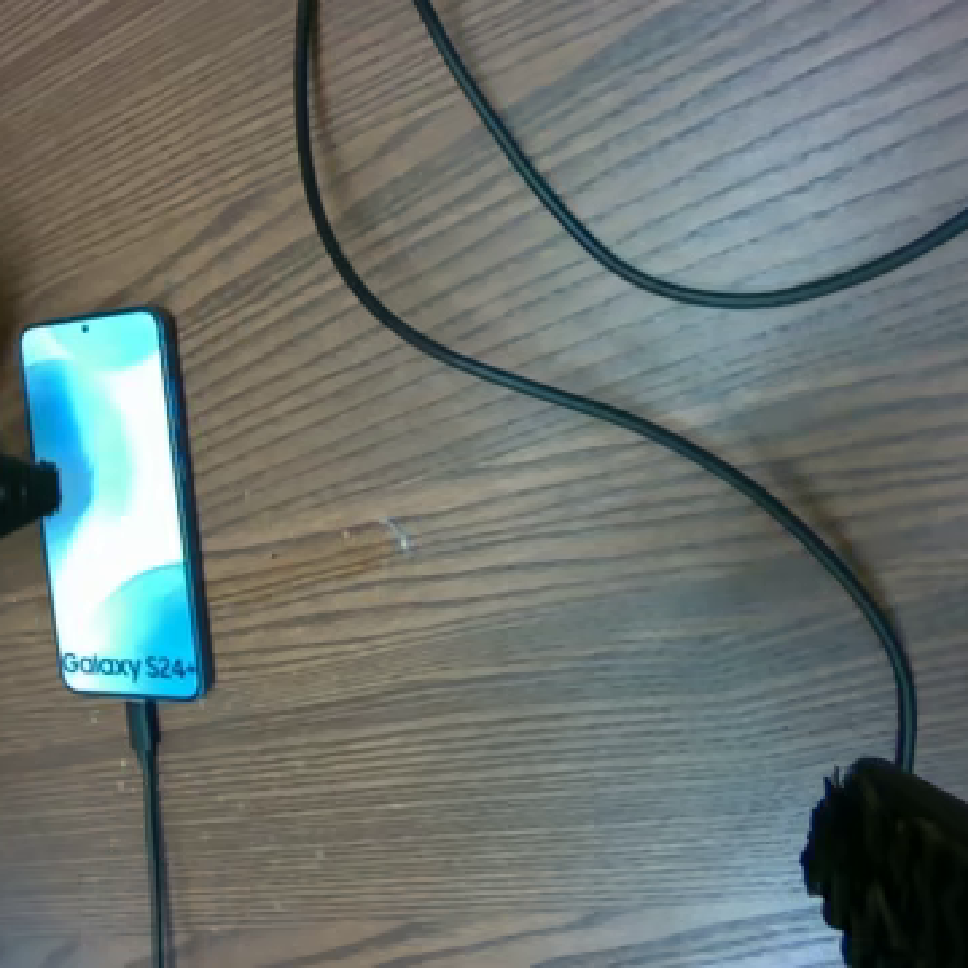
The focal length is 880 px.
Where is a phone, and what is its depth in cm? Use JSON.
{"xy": [103, 380], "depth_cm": 34.9}
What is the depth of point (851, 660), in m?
0.268
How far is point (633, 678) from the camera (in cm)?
29.3
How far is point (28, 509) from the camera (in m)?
0.329
